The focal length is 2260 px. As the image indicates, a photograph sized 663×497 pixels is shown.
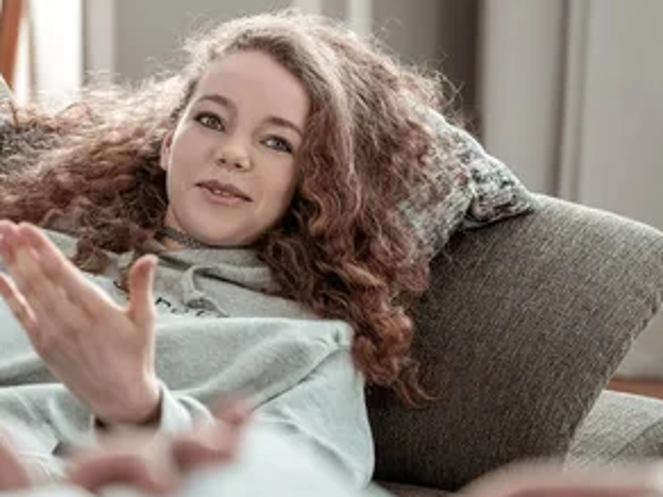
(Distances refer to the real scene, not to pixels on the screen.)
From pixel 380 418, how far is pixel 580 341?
22cm

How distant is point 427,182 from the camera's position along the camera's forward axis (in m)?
2.36

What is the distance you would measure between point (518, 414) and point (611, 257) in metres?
0.21

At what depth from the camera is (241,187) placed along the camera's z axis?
227 cm

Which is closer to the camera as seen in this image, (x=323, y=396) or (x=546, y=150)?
(x=323, y=396)

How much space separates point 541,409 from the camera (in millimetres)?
2204

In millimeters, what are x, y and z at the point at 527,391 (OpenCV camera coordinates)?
(193, 141, 2218)

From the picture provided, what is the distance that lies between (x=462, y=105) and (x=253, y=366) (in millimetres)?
2302

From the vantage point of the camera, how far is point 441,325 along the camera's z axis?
230cm

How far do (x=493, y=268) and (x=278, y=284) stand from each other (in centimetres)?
23

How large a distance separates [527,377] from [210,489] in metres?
1.25

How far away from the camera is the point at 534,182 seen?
428cm

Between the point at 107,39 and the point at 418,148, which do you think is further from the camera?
the point at 107,39

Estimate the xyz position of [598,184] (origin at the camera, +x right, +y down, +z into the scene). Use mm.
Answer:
(493, -117, 4185)

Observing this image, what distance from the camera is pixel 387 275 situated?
2269 mm

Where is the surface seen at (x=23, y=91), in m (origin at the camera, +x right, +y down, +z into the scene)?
(-0.64, -0.33, 4.70)

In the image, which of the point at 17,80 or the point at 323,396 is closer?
the point at 323,396

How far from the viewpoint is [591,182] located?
13.7 ft

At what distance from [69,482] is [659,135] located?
320 cm

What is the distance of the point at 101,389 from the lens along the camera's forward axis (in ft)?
5.94

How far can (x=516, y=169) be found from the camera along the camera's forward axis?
426 cm
